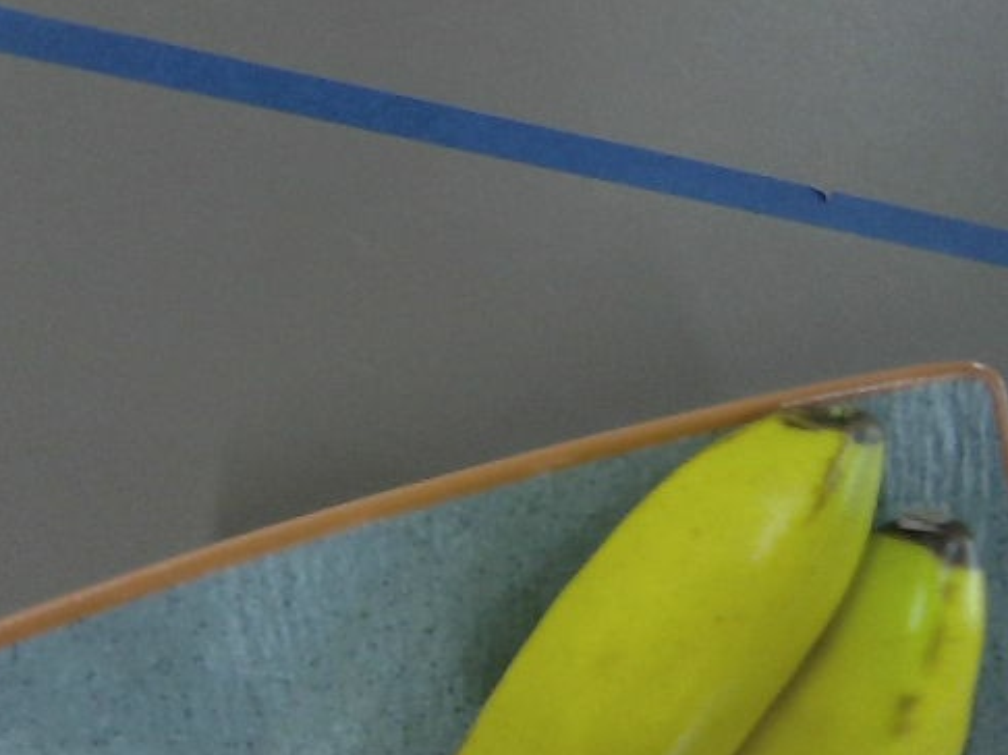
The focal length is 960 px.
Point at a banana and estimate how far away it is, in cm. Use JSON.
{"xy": [641, 677], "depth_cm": 14.3}
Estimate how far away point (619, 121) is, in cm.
23.9
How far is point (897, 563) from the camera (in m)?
0.171
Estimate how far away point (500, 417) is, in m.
0.229
